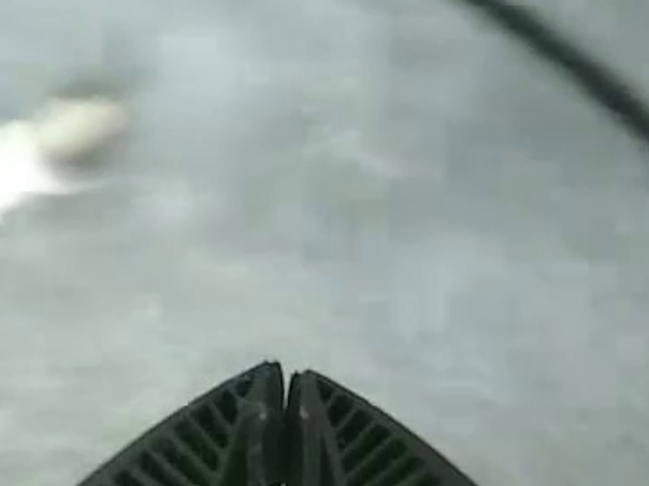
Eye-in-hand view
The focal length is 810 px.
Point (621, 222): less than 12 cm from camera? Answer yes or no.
no
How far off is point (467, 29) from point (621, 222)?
5.6 cm
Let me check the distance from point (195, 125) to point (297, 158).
2.4 cm
